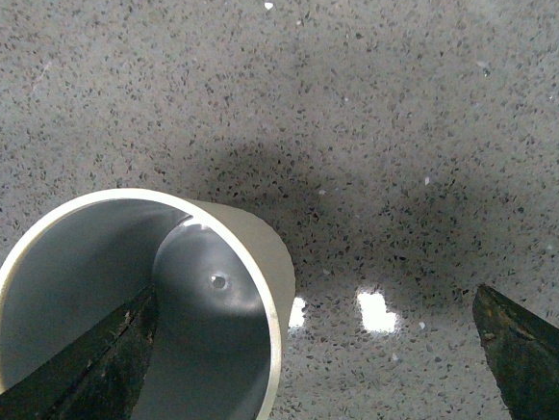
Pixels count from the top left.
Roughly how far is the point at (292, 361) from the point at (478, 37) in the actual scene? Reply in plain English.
~18.1 cm
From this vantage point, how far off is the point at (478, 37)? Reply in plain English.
Approximately 18.1 cm.
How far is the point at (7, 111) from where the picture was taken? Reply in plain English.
Its depth is about 20.6 cm.
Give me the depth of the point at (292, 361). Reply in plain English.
Approximately 19.0 cm.
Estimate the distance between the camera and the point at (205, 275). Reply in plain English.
It's 19.4 cm away.
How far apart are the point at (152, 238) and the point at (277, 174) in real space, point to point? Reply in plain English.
6.7 cm or so.
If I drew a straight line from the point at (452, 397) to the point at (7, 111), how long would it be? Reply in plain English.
About 27.3 cm, straight-line.
